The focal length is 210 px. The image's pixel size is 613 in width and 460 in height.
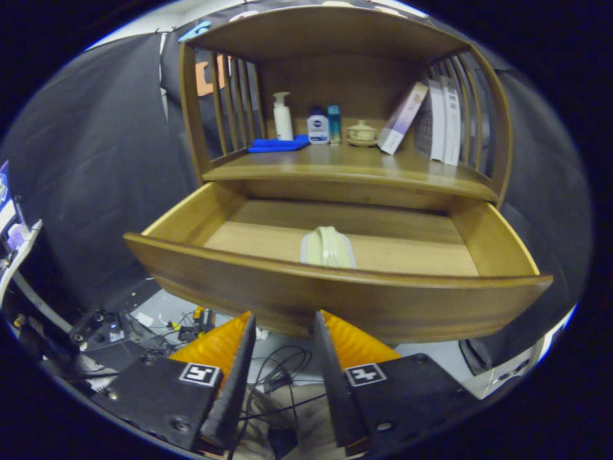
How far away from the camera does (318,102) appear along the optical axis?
1.666 feet

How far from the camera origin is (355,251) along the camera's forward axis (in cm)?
31.5

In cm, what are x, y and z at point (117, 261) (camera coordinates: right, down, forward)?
(-110.9, 21.5, 80.5)

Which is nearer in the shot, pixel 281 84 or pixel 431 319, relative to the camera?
pixel 431 319

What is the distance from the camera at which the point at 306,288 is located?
0.139m

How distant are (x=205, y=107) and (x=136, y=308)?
1.392m

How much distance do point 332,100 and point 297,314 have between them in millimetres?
628

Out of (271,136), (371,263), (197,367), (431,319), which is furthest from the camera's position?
(271,136)

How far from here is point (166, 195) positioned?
99.1 centimetres

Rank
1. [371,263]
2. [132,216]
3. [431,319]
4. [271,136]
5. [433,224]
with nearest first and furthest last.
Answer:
[431,319] < [371,263] < [433,224] < [271,136] < [132,216]

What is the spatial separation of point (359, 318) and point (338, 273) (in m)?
0.060

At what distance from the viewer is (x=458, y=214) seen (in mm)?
335

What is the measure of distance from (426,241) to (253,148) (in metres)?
0.480

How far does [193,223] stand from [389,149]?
44.4 cm

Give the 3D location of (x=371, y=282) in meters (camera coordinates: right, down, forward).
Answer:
(0.041, 0.037, 0.120)

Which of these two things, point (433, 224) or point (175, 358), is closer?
point (175, 358)

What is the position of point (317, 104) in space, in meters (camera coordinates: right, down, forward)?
(0.045, -0.437, 0.513)

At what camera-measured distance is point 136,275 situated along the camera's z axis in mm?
959

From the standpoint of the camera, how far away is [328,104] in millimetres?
506

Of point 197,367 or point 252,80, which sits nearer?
point 197,367

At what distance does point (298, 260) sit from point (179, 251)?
179 mm

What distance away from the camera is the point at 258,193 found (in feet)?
1.578

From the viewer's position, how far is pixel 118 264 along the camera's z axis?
0.818 m
